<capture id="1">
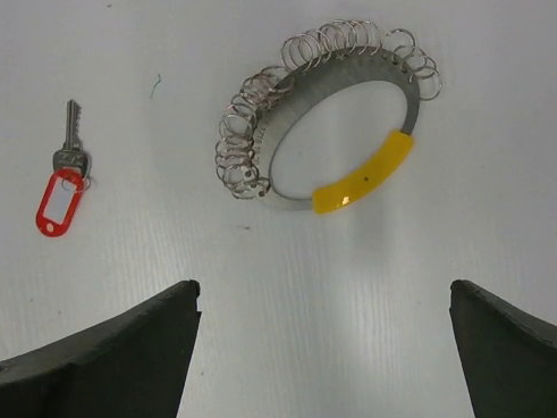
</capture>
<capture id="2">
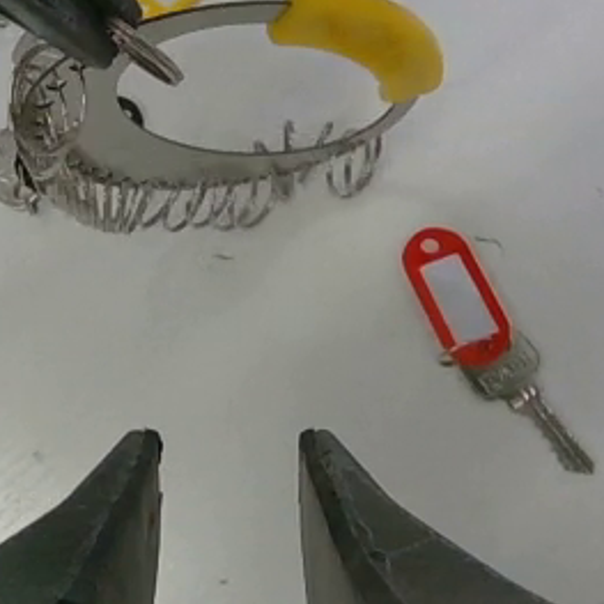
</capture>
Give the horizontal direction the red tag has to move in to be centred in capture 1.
right
